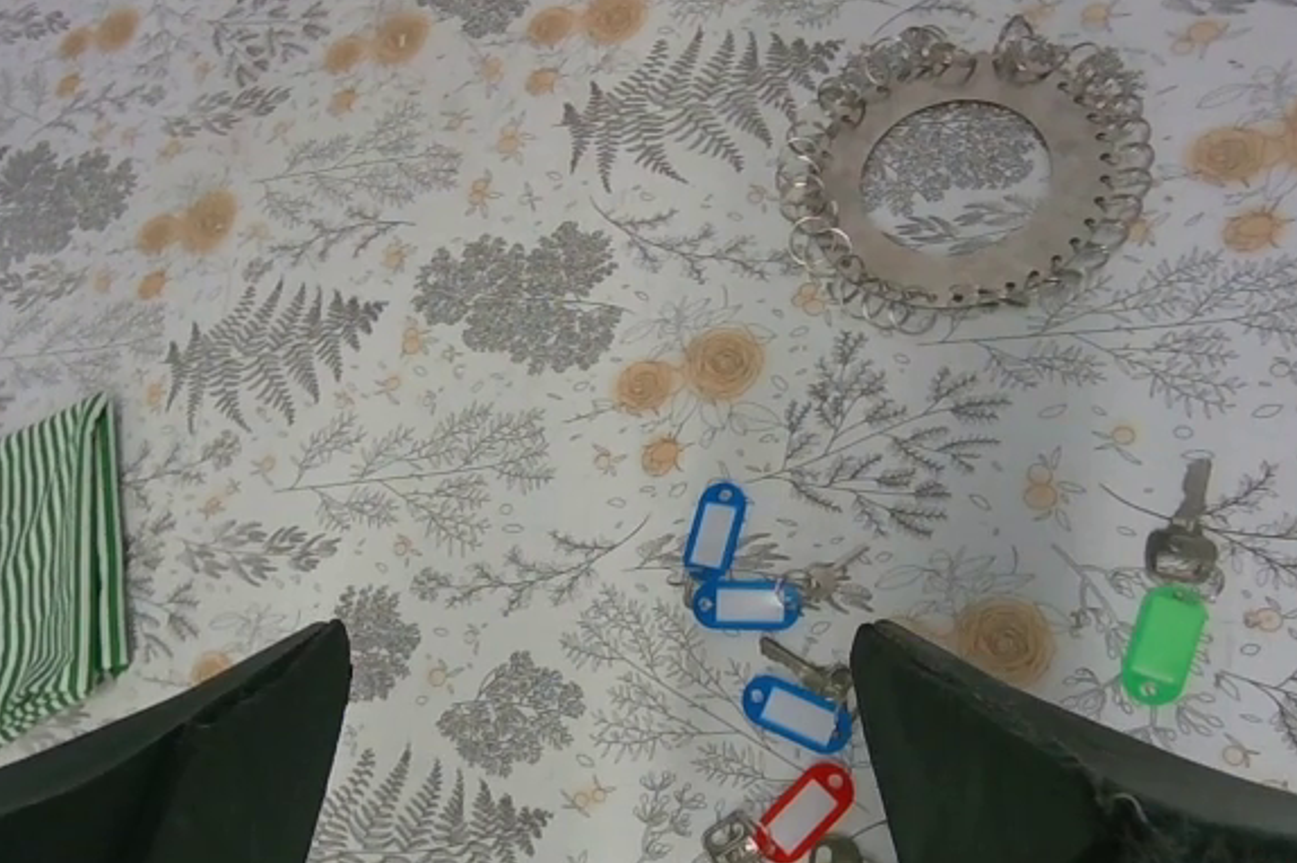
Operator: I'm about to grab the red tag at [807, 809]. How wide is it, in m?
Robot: 0.022
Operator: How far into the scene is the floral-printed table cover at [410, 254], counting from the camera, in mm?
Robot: 515
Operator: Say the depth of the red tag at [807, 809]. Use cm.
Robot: 36.9
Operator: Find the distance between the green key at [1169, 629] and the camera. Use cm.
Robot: 34.7
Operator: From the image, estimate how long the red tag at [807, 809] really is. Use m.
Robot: 0.049
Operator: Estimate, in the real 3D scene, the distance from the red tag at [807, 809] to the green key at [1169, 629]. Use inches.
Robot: 6.3
